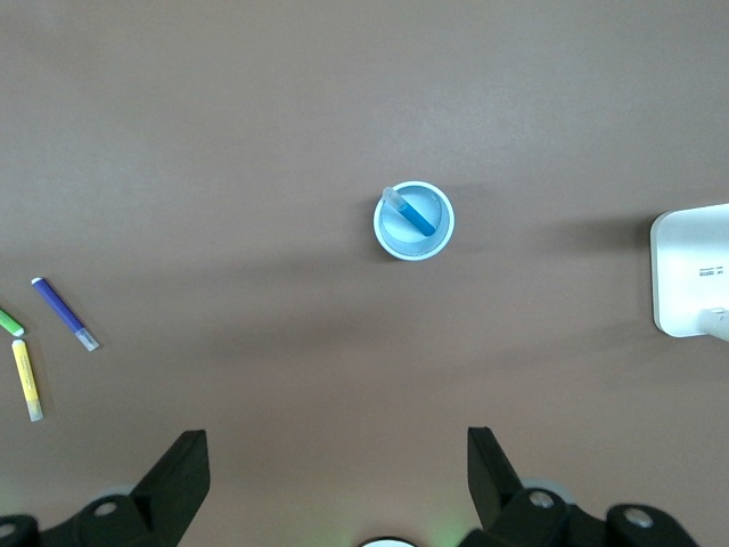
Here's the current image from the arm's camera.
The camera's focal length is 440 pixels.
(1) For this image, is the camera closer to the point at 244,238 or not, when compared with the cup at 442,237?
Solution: no
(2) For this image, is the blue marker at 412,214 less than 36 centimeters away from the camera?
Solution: no
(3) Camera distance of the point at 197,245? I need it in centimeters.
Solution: 62.3
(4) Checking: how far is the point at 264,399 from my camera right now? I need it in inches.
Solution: 26.1
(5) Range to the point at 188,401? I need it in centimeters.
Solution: 67.5
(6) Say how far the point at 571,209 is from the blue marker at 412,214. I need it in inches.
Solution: 8.3
